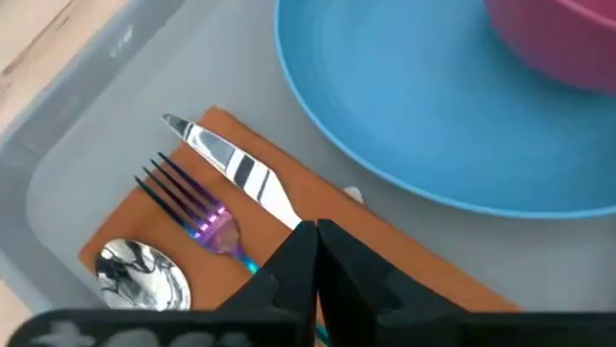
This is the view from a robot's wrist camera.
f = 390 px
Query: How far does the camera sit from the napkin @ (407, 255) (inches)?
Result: 8.0 in
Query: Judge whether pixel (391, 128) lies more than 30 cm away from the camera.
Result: no
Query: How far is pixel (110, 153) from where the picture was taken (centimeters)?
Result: 25.6 cm
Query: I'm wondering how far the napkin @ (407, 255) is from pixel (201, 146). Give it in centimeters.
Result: 13.2 cm
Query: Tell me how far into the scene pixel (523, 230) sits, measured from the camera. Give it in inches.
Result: 8.2 in
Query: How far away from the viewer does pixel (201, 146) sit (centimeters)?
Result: 23.1 cm
